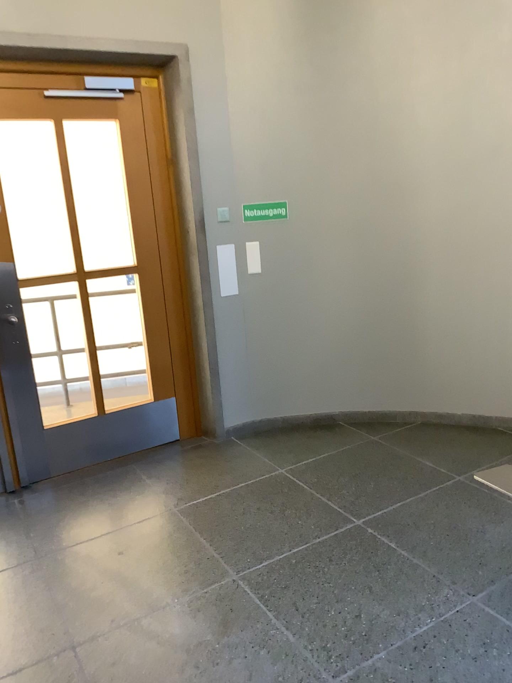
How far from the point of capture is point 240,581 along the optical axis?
7.83 ft

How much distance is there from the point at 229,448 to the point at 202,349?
0.68 metres

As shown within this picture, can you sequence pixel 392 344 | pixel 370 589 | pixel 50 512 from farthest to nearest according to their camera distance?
pixel 392 344, pixel 50 512, pixel 370 589

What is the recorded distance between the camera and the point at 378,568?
242cm

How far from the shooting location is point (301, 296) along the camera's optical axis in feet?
12.6

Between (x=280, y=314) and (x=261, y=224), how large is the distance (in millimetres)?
618

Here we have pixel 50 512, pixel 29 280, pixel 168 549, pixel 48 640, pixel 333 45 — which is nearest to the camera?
pixel 48 640

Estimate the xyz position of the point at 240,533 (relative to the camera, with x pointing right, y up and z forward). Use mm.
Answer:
(-71, -961, 2734)

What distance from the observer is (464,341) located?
371 cm

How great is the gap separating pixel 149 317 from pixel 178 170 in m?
0.94

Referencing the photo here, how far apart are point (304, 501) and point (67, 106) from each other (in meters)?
2.53

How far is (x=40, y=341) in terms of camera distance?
4320 mm

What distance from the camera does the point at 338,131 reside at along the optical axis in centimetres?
358

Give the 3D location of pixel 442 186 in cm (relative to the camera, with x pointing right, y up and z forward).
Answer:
(117, 92, 353)

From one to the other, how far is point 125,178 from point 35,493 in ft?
6.33

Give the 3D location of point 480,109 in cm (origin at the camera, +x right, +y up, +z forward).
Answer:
(133, 133, 336)

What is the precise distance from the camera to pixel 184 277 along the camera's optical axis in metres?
3.66

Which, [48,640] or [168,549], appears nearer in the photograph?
[48,640]

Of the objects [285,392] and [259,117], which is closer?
[259,117]

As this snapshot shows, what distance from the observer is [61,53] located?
119 inches

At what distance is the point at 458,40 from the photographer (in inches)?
131

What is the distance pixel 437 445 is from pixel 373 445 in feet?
1.28

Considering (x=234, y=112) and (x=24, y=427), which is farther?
(x=234, y=112)
